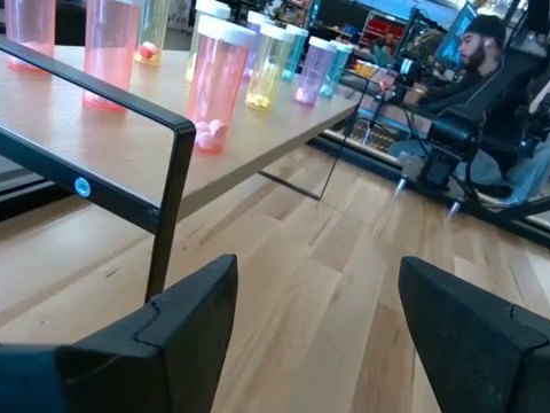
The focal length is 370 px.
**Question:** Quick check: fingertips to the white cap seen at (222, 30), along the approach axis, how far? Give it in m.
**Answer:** 0.082 m

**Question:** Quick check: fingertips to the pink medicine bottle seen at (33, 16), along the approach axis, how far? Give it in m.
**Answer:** 0.126 m

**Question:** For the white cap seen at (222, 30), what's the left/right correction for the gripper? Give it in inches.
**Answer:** left: 1.6 in

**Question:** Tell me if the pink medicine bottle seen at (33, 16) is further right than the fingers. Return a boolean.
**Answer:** false

